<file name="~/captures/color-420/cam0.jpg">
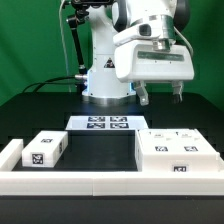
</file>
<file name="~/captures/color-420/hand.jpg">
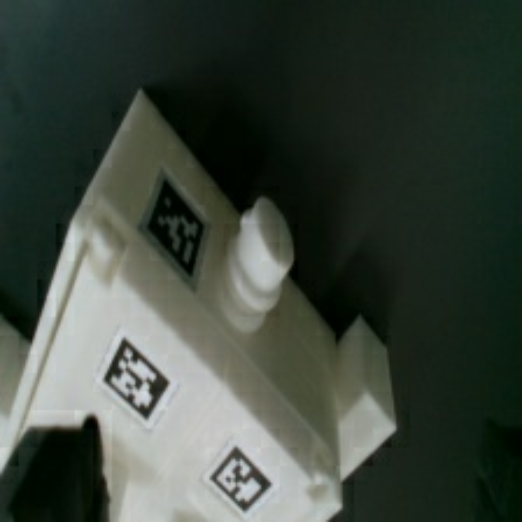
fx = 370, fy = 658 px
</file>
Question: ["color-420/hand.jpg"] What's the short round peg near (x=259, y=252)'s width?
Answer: 24 millimetres.

